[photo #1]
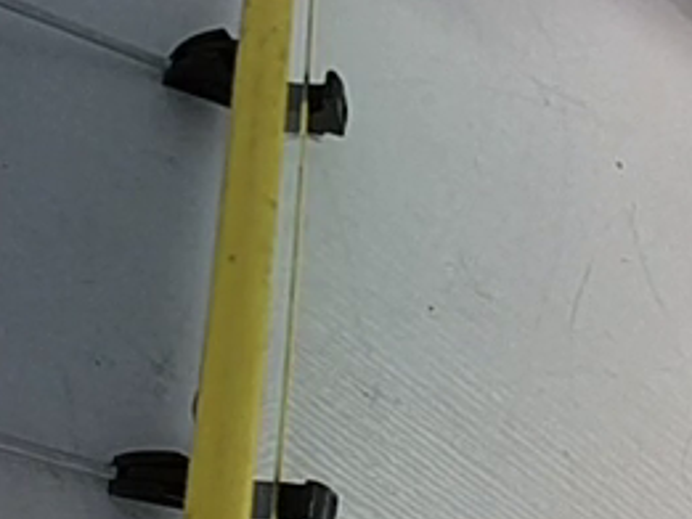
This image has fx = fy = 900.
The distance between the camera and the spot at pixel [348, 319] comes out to 34.7 centimeters.
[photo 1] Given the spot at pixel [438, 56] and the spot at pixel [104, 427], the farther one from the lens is the spot at pixel [438, 56].
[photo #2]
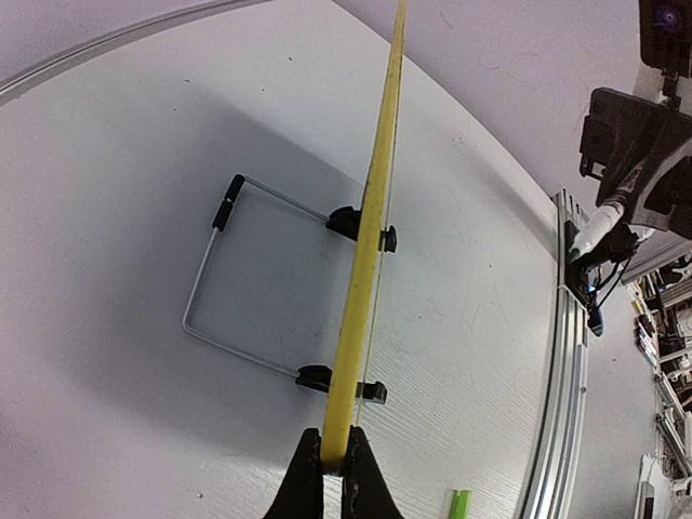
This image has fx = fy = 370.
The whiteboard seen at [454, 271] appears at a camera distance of 43.2 centimeters.
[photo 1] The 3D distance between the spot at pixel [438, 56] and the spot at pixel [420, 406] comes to 17.4 centimeters.
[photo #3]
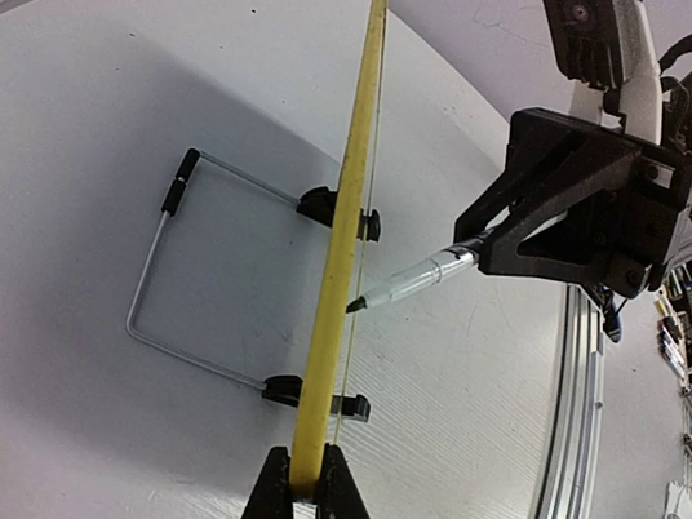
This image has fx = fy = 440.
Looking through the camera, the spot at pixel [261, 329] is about 29.9 centimeters away.
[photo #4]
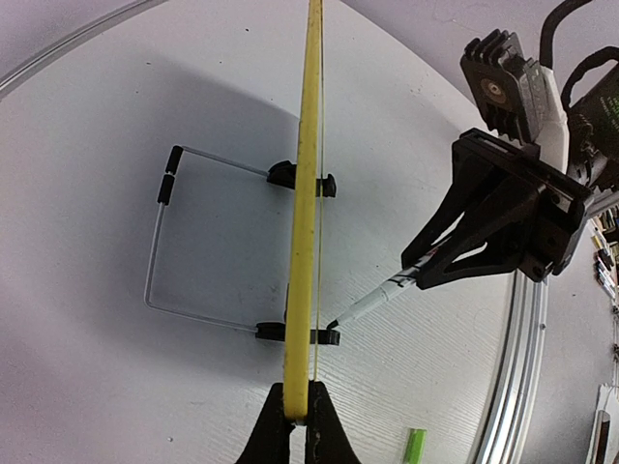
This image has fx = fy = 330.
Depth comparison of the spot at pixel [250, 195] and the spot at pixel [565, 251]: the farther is the spot at pixel [250, 195].
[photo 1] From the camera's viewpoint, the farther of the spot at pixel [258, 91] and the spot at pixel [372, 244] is the spot at pixel [372, 244].
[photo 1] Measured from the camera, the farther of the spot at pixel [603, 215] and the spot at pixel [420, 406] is the spot at pixel [603, 215].
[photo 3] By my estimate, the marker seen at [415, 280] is 14.5 centimeters from the camera.
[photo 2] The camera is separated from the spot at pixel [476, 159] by 60.1 centimeters.
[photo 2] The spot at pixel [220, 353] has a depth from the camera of 25.9 centimeters.
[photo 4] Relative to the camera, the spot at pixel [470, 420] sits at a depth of 31.7 centimeters.
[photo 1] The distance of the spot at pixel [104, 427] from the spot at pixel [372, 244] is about 13.6 centimeters.
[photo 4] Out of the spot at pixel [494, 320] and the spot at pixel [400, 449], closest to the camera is the spot at pixel [400, 449].
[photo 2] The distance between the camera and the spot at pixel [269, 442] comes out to 24.5 centimeters.
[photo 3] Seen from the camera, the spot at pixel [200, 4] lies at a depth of 41.3 centimeters.
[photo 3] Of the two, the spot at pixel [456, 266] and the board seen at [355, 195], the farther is the spot at pixel [456, 266].
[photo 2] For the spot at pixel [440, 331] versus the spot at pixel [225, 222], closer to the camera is the spot at pixel [225, 222].
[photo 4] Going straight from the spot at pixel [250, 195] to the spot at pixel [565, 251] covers 27.4 centimeters.
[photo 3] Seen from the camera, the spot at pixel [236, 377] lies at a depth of 27.2 centimeters.
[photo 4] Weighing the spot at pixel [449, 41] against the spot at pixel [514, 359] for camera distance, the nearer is the spot at pixel [514, 359].
